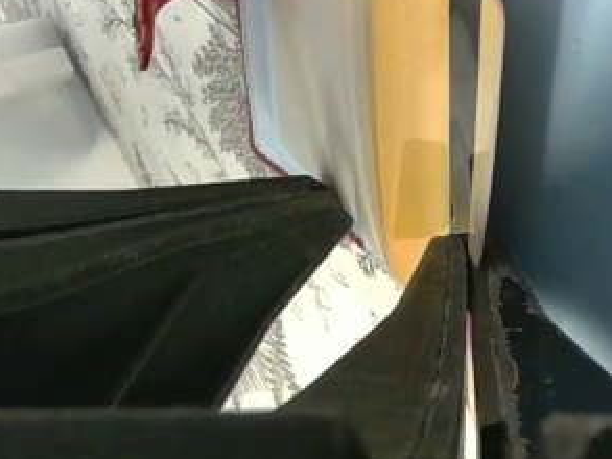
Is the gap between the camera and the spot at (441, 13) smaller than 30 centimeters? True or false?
True.
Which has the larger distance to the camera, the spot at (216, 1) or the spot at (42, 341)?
spot at (216, 1)
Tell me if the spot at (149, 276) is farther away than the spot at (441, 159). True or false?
True.
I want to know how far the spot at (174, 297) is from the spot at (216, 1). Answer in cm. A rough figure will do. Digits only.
9
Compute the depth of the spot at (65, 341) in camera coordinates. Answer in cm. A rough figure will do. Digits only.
17
